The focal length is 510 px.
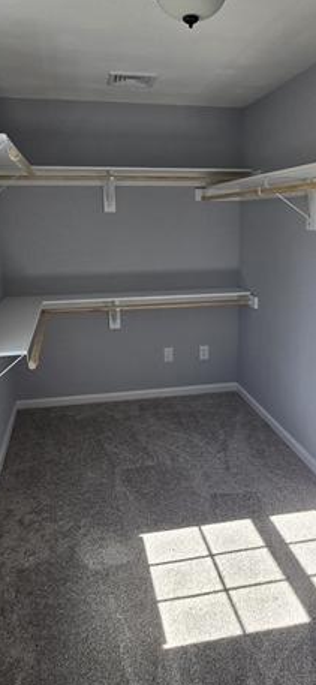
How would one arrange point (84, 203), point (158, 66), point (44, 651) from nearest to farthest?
1. point (44, 651)
2. point (158, 66)
3. point (84, 203)

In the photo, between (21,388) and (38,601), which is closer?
(38,601)

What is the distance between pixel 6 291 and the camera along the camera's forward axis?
372cm

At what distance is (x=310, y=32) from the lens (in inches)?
85.5

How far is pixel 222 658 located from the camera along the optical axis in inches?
69.5

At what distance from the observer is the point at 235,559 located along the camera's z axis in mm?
2245

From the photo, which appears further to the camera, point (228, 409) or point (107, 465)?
point (228, 409)

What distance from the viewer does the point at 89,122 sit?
3556mm

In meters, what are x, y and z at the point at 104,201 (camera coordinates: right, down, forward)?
(-0.39, -1.03, 3.69)

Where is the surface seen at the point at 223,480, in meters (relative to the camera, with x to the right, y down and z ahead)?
(0.38, 0.79, 2.90)

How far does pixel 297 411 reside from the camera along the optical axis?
3.14m

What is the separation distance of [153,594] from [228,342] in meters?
2.39

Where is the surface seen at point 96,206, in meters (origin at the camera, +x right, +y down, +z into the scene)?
(-0.44, -1.00, 3.70)

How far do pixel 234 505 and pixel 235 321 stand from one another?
5.90ft

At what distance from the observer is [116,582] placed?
216cm

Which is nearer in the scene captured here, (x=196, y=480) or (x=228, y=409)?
(x=196, y=480)

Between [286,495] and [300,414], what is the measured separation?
0.56m

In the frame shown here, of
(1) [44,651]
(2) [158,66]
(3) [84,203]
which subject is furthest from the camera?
(3) [84,203]

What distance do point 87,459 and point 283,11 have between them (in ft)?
8.37

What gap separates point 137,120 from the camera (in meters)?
3.62

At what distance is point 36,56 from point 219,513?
2480 millimetres

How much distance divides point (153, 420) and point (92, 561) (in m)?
1.49

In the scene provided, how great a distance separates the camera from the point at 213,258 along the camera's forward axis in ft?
13.0
